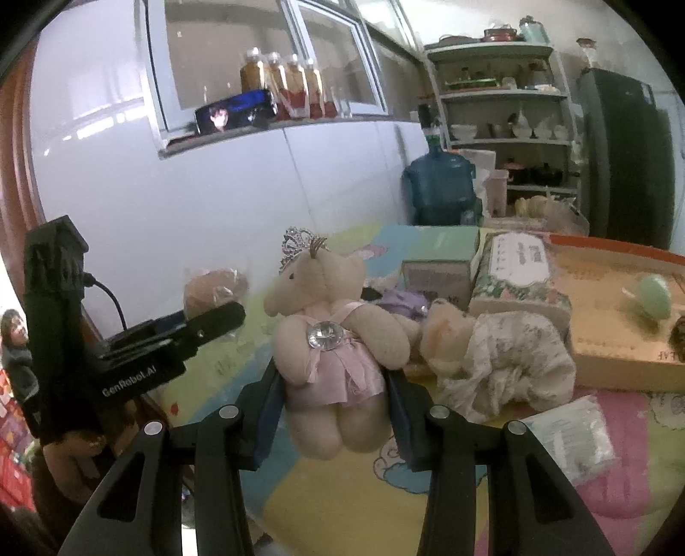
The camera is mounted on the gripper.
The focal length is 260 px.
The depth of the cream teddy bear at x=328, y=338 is 107mm.
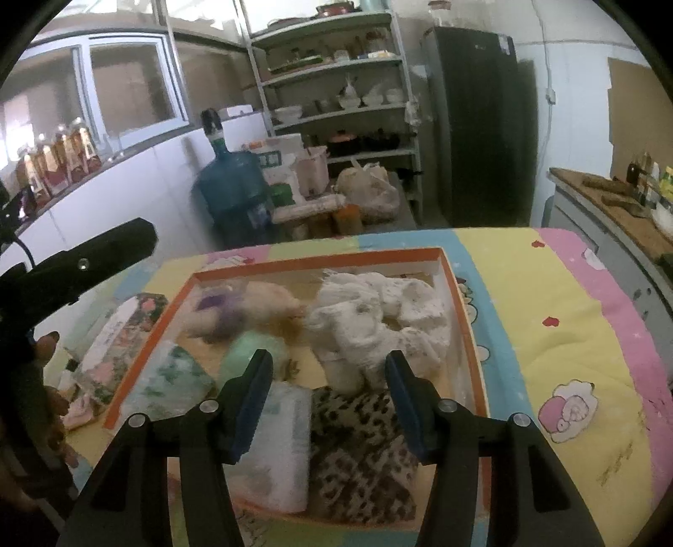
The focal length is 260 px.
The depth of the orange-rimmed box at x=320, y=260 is 269mm.
